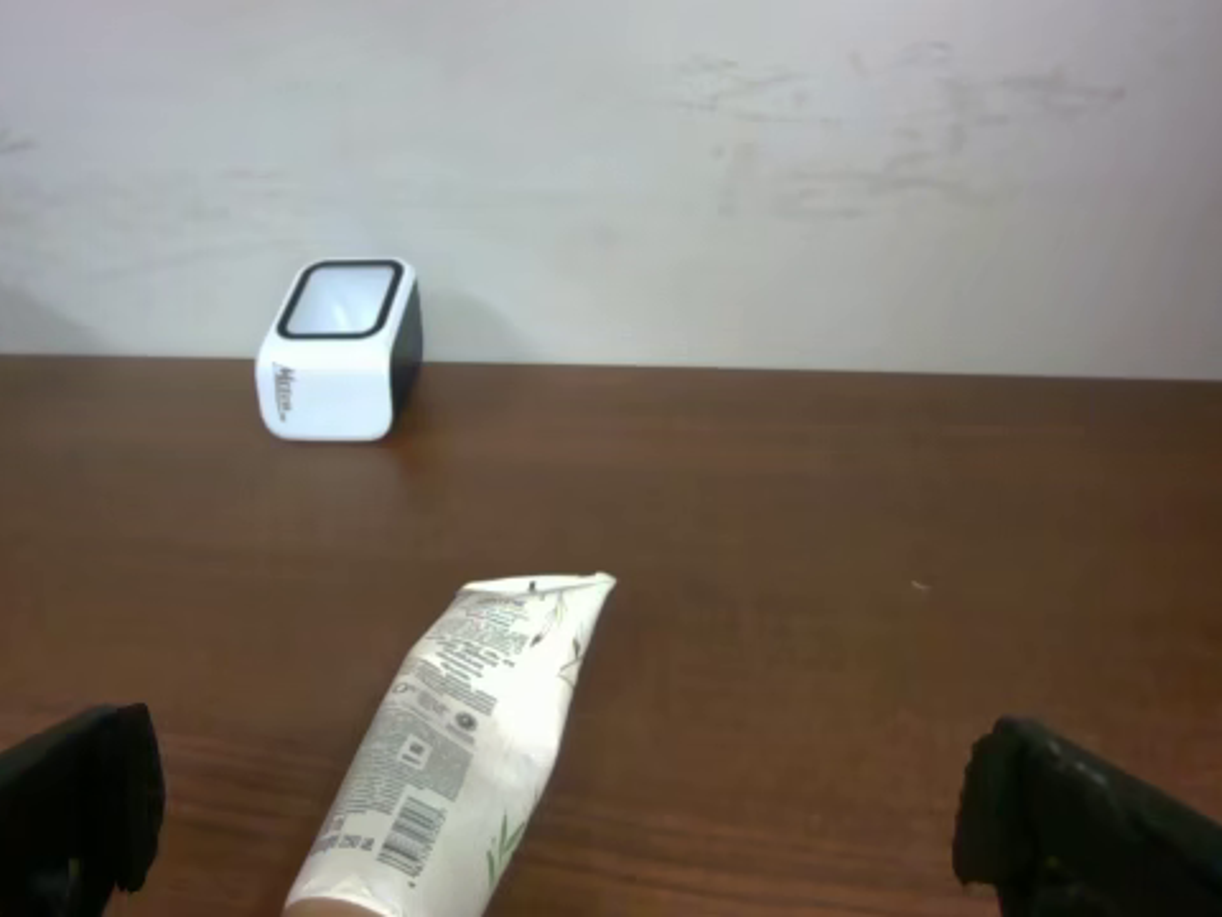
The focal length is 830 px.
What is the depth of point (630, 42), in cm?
52.5
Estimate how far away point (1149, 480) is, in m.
0.459
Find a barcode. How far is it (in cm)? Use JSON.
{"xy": [416, 826], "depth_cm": 23.7}
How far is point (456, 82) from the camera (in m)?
0.556
